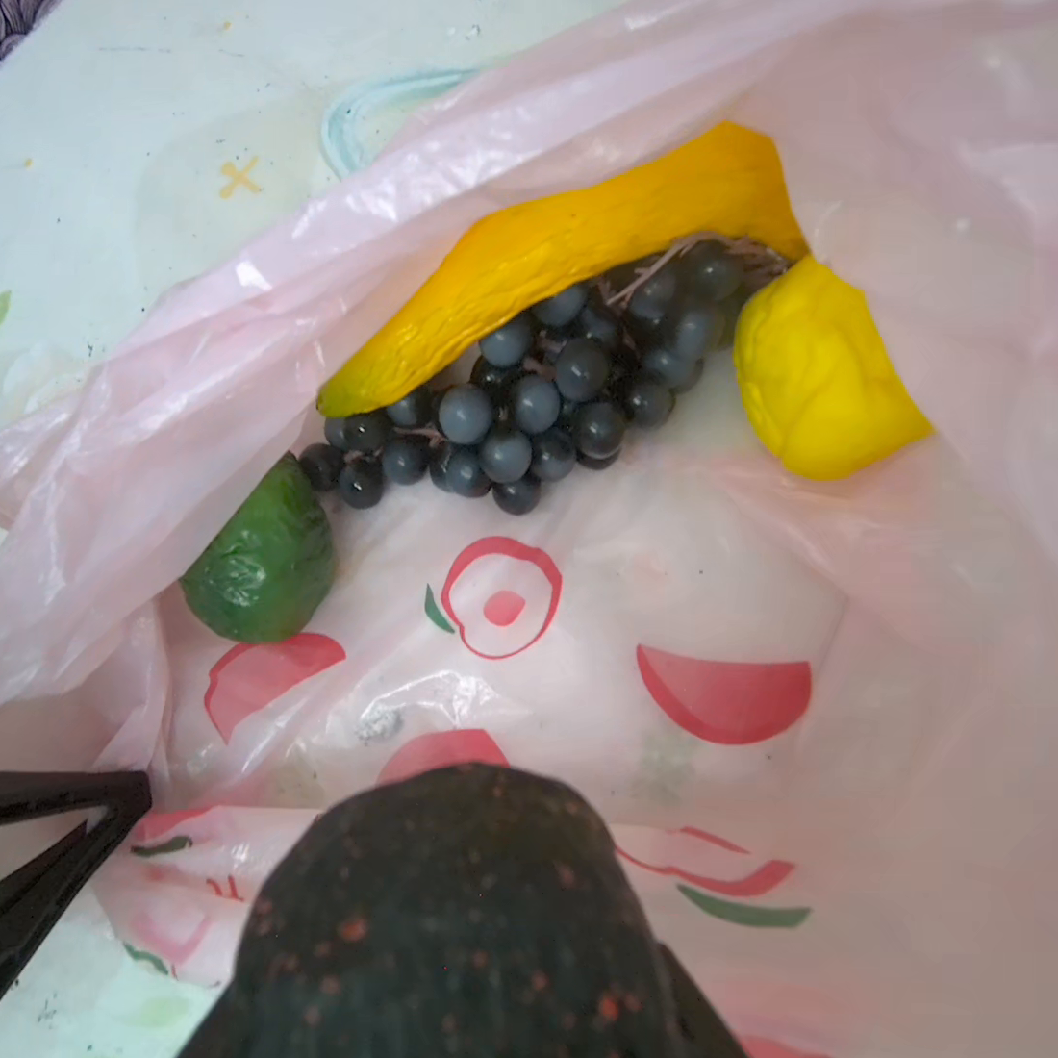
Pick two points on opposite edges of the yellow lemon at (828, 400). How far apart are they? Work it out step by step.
Physical size ≈ 6.2 cm
Edges: (769, 285), (862, 466)
Size in the image = √((862 - 769)² + (466 - 285)²) = 203 px
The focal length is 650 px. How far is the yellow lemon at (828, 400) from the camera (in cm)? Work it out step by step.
Distance = focal length · physical size / size in the image = 650 · 6.2 / 203 = 19.9 cm
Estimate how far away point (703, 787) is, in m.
0.228
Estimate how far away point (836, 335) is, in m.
0.192
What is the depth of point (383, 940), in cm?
6.4
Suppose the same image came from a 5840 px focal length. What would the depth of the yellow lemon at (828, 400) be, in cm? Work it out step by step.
Distance = focal length · physical size / size in the image = 5840 · 6.2 / 203 = 178.4 cm
